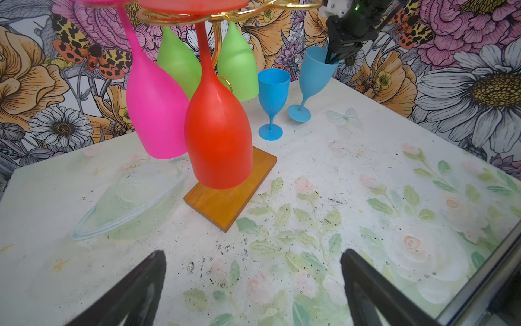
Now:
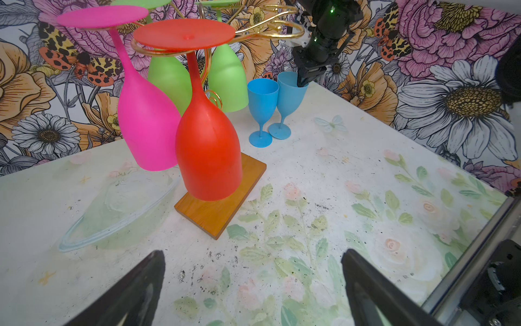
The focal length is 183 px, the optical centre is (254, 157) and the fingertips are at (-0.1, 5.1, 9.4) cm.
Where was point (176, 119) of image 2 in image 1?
[185, 105]
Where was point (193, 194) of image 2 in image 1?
[203, 182]
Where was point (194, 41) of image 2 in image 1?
[204, 8]
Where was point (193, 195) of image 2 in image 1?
[202, 183]
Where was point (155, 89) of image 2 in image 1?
[163, 73]
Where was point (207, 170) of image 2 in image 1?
[216, 155]
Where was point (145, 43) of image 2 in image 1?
[151, 8]
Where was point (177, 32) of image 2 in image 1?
[186, 3]
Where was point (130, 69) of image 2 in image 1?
[138, 52]
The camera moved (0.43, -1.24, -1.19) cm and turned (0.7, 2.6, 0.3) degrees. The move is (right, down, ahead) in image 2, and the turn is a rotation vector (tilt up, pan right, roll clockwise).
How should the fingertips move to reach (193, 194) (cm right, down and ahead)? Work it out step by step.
In image 1: (203, 182)
Lens distortion: small
Corrected for the turn = (203, 182) rotated by (-0.7, -2.6, -0.3) degrees = (194, 185)
Parallax in y = 185 - 194 = -9 px, too small to triangulate
Depth: about 23.2 cm
Right of the camera: about -7.6 cm
Down from the camera: about 4.4 cm
From the fingertips = (right, down, depth) - fingertips = (-7.6, 4.4, 23.2) - (-0.1, 5.1, 9.4) = (-7.5, -0.7, 13.8) cm
Between the fingers? no
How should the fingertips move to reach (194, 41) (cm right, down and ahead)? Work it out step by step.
In image 1: (204, 8)
Lens distortion: small
Corrected for the turn = (204, 8) rotated by (-0.7, -2.6, -0.3) degrees = (195, 10)
Parallax in y = 10 - 41 = -31 px
Pixels from centre = 10 - 157 = -147 px
Depth = (focal length * move down - pixels from centre * move ahead) / parallax = (183 * (-1.24) - (-147) * (-1.19)) / (-31) = (-226.92 - 174.93) / (-31) = -401.85 / (-31) = 13.0 cm
Right of the camera: about -4.2 cm
Down from the camera: about -7.6 cm
From the fingertips = (right, down, depth) - fingertips = (-4.2, -7.6, 13.0) - (-0.1, 5.1, 9.4) = (-4.1, -12.7, 3.6) cm
Between the fingers? no
